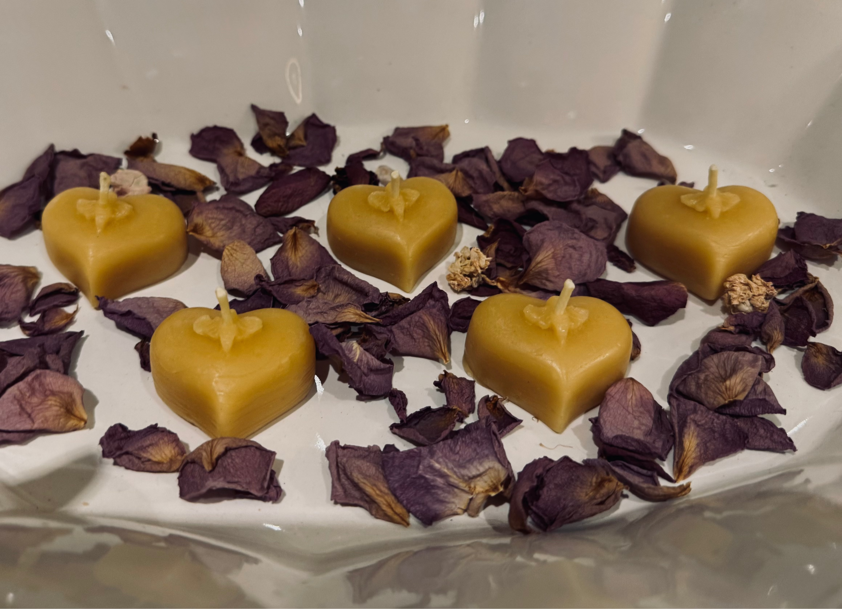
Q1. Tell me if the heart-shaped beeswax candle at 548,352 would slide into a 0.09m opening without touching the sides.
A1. yes

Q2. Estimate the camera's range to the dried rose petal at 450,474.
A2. 0.229m

